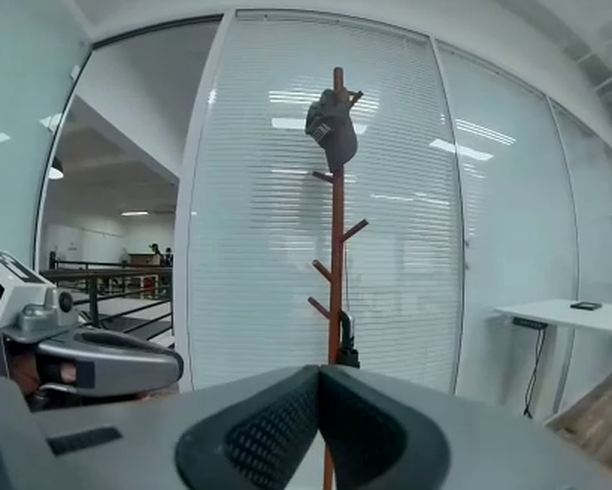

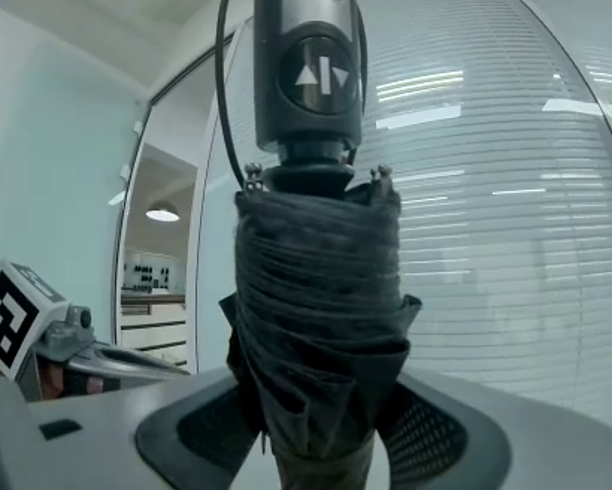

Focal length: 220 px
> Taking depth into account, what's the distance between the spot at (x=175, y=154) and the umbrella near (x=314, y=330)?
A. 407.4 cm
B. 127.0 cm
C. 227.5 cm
C.
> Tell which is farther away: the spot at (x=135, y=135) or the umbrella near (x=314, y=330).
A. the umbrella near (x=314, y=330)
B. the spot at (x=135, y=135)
B.
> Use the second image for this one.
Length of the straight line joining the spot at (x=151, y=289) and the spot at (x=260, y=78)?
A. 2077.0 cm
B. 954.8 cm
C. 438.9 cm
C.
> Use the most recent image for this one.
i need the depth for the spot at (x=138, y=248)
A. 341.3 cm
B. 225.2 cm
A.
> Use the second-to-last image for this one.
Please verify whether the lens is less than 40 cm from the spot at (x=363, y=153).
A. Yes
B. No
B.
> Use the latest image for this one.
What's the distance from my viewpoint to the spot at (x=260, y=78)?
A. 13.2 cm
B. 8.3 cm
B.
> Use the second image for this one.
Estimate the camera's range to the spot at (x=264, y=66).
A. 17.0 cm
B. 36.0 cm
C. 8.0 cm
C.
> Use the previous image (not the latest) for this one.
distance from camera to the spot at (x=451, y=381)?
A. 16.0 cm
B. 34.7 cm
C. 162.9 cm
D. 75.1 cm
D.
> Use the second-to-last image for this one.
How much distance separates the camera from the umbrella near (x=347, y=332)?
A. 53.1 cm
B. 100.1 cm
A.
